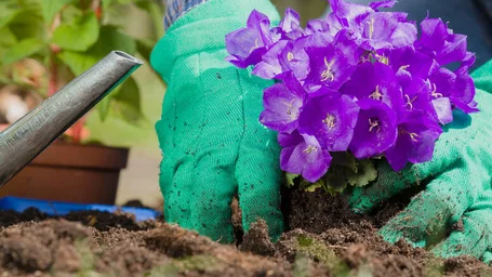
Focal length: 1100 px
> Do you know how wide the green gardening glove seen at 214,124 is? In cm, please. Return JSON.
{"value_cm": 9.7}
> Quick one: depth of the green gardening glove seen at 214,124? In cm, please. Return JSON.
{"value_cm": 89.0}
